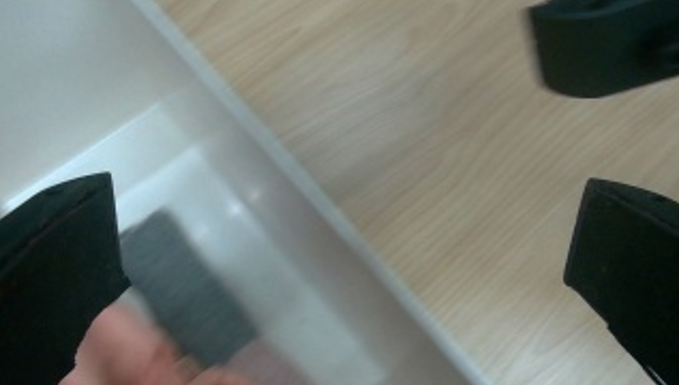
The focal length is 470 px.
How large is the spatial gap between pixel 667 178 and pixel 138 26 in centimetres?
36.6

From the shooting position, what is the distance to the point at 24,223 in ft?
0.217

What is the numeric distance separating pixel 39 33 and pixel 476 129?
28.6 cm

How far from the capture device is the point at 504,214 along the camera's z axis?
0.329 meters

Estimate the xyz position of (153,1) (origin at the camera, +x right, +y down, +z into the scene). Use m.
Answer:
(-0.155, -0.159, 0.369)

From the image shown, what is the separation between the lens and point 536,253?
1.053ft

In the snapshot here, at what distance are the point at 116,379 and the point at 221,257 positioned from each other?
0.107m

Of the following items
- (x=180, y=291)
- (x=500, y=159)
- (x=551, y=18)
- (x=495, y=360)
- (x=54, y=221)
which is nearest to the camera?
(x=54, y=221)

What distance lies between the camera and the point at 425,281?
1.007 feet

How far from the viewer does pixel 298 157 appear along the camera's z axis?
33.0cm

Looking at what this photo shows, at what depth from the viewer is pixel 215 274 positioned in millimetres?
291

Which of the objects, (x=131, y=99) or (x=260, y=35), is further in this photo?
(x=260, y=35)

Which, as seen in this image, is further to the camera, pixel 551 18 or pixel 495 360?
pixel 495 360

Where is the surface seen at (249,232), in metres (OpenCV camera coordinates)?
(-0.060, 0.026, 0.305)

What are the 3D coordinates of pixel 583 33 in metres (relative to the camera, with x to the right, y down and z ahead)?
(0.044, -0.029, 0.087)

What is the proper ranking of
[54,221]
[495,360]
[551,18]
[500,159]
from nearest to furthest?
[54,221] → [551,18] → [495,360] → [500,159]

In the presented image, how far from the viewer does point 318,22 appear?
374 millimetres

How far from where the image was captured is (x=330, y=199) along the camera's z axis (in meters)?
0.320

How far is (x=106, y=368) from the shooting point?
0.201m

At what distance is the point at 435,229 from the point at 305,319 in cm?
10.6

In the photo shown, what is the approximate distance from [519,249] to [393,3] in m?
0.219

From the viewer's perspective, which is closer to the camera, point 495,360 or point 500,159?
point 495,360

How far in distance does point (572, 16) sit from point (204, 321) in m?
0.235
